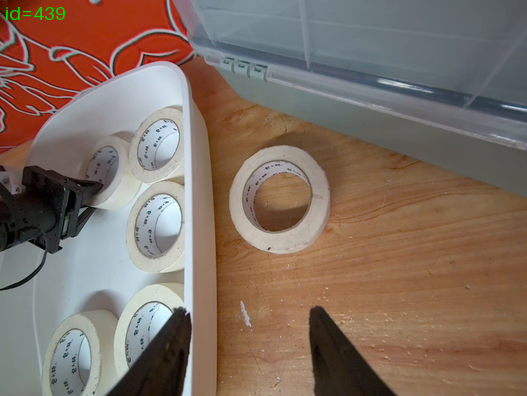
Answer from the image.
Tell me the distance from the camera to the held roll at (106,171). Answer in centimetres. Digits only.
36.7
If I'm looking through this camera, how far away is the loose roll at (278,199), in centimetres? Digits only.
29.2
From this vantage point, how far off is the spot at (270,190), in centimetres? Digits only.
29.8
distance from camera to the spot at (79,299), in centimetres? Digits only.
34.6
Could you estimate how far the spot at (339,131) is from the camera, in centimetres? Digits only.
27.2
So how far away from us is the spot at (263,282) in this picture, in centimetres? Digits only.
27.1
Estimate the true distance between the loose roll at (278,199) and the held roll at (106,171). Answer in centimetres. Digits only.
30.7
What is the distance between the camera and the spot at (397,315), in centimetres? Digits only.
22.6
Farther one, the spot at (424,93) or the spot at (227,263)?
spot at (227,263)
